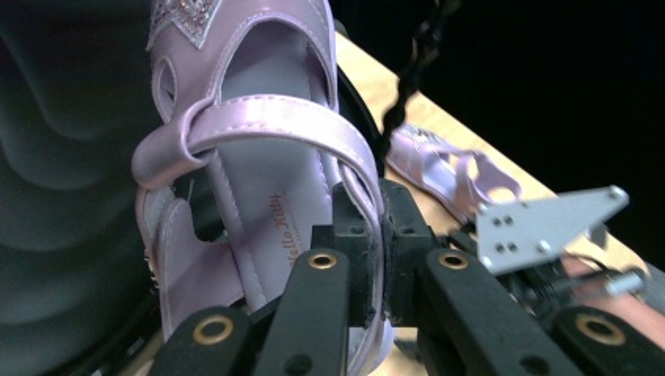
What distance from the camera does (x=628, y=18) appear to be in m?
0.732

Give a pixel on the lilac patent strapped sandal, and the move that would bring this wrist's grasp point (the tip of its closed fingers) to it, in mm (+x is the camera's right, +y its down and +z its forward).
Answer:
[253, 157], offset (-36, -18, 0)

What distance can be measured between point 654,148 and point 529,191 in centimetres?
61.2

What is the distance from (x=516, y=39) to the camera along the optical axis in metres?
0.890

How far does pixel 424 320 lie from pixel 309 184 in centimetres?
5.9

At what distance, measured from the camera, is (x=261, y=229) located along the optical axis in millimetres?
119

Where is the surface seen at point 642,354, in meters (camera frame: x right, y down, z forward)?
(0.046, 0.025, 0.050)

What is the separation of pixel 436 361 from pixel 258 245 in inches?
2.80

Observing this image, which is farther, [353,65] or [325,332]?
[353,65]

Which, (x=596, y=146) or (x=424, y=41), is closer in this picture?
(x=424, y=41)

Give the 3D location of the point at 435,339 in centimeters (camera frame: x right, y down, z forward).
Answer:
(2.2, 3.2, 7.3)

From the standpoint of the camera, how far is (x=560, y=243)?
0.670 feet

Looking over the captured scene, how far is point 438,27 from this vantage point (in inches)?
6.96

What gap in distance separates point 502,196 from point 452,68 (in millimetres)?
790

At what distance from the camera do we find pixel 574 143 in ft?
2.967

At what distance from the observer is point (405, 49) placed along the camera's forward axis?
113.0cm

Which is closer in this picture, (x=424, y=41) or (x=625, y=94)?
(x=424, y=41)

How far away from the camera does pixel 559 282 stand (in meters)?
0.214
